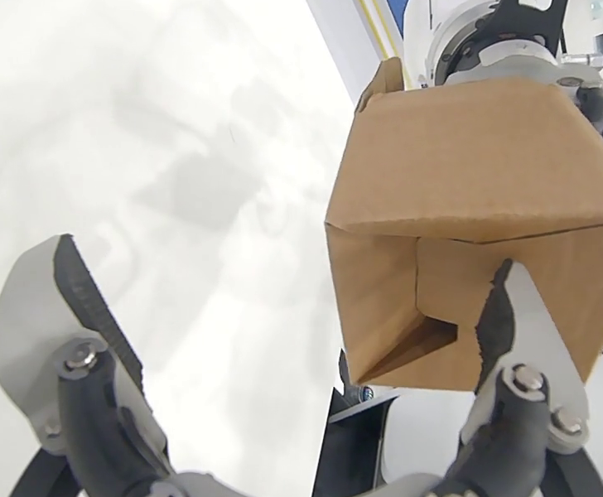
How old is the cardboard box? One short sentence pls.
I can't tell the box's age from a photo.

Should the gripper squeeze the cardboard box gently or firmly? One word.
Gently

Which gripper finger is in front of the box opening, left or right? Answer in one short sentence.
The right finger is in front of the box opening.

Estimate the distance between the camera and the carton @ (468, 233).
3.9 inches

